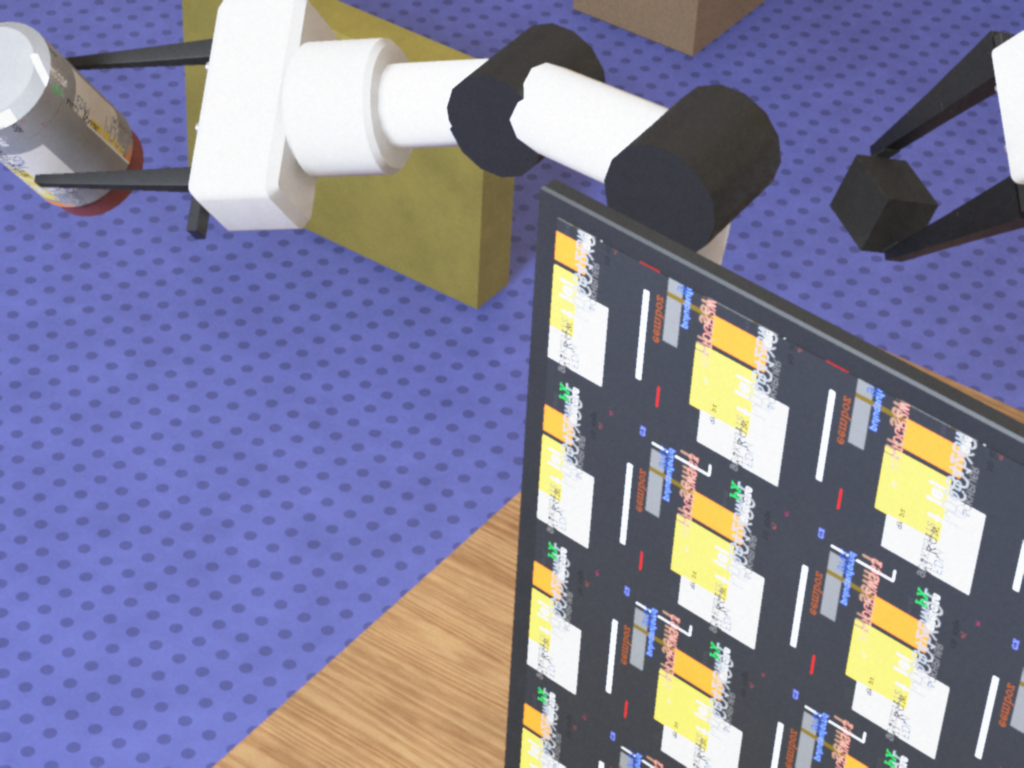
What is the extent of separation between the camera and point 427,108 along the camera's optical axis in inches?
50.29

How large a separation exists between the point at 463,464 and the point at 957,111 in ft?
4.07

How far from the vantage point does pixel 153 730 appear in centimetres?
233.1

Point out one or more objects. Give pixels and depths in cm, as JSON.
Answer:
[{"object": "jar", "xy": [59, 123], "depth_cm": 133.3}]

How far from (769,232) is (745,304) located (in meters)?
2.11

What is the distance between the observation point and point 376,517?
2564mm

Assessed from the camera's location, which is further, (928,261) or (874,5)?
(874,5)

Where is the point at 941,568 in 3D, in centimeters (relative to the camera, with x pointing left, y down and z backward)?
(-14.1, 6.1, -86.6)

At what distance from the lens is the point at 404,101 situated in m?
1.28

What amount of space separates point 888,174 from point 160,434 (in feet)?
4.27

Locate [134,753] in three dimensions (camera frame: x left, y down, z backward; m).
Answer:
(0.331, 0.324, -2.309)

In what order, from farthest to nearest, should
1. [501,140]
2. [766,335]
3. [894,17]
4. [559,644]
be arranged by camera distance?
[894,17] → [501,140] → [559,644] → [766,335]

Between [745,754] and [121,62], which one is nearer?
[745,754]

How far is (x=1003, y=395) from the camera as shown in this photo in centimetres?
275.7

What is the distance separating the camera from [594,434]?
95.5cm

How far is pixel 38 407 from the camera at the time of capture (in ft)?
8.77

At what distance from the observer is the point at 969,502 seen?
2.767 ft

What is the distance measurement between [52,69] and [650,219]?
0.35 m
